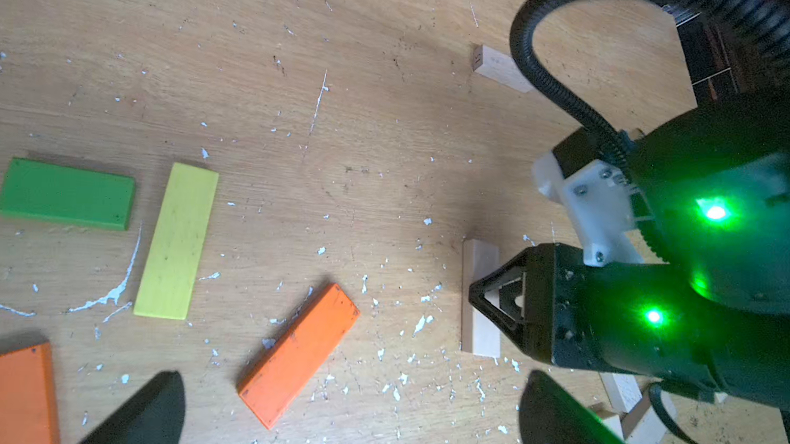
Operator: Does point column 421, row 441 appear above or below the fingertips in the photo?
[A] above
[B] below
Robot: B
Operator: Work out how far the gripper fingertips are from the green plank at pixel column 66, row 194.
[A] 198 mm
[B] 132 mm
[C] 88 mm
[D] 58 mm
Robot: A
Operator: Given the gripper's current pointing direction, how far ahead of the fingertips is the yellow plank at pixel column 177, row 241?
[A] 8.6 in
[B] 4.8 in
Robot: B
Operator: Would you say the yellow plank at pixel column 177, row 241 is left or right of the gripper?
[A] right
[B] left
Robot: B
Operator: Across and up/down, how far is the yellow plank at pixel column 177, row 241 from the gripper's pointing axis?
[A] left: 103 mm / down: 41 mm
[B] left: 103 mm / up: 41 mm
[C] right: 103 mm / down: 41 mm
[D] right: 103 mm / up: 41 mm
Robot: A
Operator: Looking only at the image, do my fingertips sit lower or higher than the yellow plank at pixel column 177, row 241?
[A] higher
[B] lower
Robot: B
